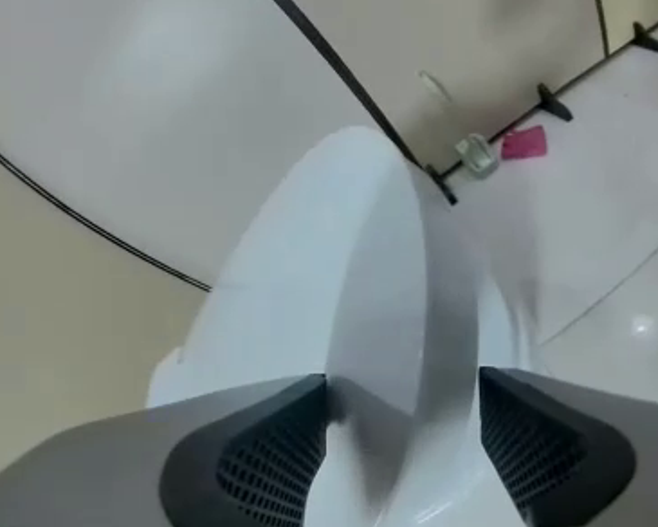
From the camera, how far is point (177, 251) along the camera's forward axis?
959 mm

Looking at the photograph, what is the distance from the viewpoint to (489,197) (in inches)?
26.04

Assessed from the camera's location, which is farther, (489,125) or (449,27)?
(489,125)

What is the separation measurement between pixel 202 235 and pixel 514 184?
0.993m

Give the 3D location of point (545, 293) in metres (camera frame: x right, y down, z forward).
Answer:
(0.451, 0.072, 0.459)

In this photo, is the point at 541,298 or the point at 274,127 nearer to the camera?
the point at 541,298

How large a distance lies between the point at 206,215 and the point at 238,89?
0.406 metres

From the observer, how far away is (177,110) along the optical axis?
64.5 centimetres

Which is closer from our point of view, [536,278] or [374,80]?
[536,278]

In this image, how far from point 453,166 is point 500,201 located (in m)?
0.247

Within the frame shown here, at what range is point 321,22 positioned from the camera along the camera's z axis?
53.9cm

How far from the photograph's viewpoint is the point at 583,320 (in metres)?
0.381

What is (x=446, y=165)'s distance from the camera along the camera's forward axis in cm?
87.1

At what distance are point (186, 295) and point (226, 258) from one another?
204 mm

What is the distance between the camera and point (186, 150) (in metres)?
0.724

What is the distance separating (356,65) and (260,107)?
0.275m

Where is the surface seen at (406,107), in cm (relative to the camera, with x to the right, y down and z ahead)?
(21.3, -47.1, 71.8)

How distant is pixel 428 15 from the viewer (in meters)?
0.525

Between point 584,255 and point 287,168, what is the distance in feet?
2.700

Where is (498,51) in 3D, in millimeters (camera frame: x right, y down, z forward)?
(484, -664, 587)

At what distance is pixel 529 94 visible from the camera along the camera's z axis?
690 mm
